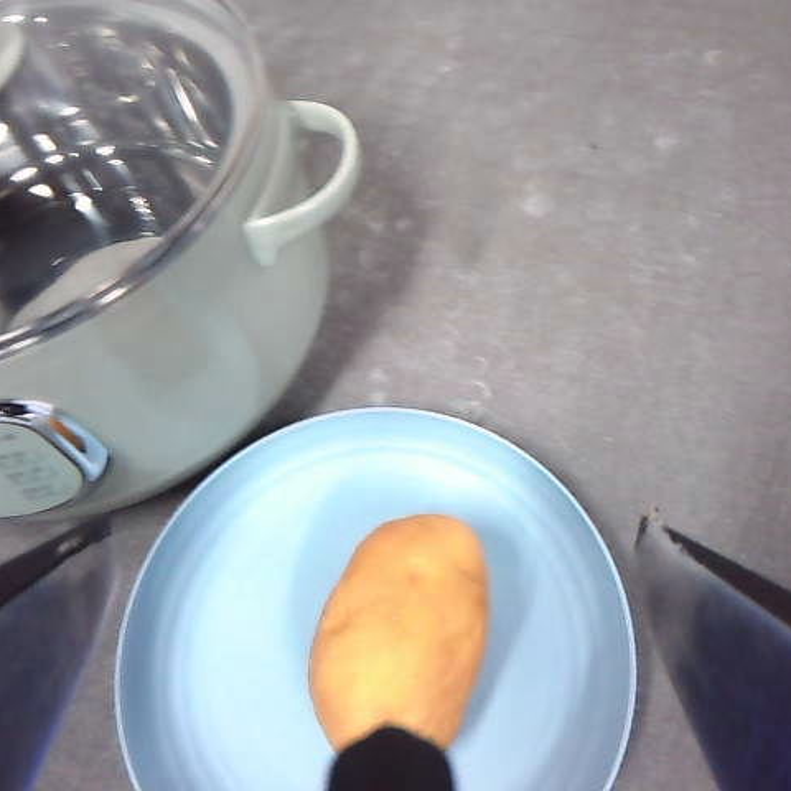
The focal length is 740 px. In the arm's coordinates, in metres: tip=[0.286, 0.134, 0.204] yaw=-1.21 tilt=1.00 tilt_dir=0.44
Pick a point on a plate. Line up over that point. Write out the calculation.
Plate: at (233, 594)
Going straight down, the gripper lands at: (418, 716)
Error right in the image ≈ -0.082 m
Error up in the image ≈ 0.060 m
Image right, in the arm's axes = (cos(yaw), sin(yaw)) = (cos(-1.21), sin(-1.21)) = (0.353, -0.936)
Image up, in the arm's axes = (-sin(yaw), cos(yaw)) = (0.936, 0.353)
Move = error right × image right + error up × image up = -0.082 × (0.353, -0.936) + 0.060 × (0.936, 0.353) = (0.027, 0.098) m
Target = tip + move = (0.286, 0.134) + (0.027, 0.098) = (0.313, 0.232) m
Distance to move = √(0.027² + 0.098²) = 0.102 m
Lined up already (within 0.02 m)? 0.102 ≥ 0.02, so no
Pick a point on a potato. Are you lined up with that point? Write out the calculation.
Potato: at (402, 627)
Going straight down, the gripper lands at: (418, 716)
Error right in the image ≈ -0.004 m
Error up in the image ≈ 0.026 m
Image right, in the arm's axes = (cos(yaw), sin(yaw)) = (cos(-1.21), sin(-1.21)) = (0.353, -0.936)
Image up, in the arm's axes = (-sin(yaw), cos(yaw)) = (0.936, 0.353)
Move = error right × image right + error up × image up = -0.004 × (0.353, -0.936) + 0.026 × (0.936, 0.353) = (0.023, 0.013) m
Target = tip + move = (0.286, 0.134) + (0.023, 0.013) = (0.309, 0.147) m
Distance to move = √(0.023² + 0.013²) = 0.026 m
Lined up (within 0.02 m)? 0.026 ≥ 0.02, so no
